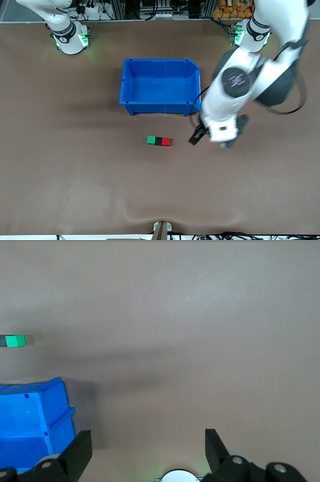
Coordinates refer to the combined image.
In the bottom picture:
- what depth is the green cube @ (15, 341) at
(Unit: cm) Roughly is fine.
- Looks like 61 centimetres.
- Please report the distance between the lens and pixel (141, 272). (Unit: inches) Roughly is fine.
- 22 inches from the camera.
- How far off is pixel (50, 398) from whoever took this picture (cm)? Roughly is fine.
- Pixel (50, 398) sits about 58 centimetres away.
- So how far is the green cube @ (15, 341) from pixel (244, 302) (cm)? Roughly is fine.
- 71 centimetres
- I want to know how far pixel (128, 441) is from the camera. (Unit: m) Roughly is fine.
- 0.70 metres, roughly.
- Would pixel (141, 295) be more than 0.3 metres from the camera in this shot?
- yes
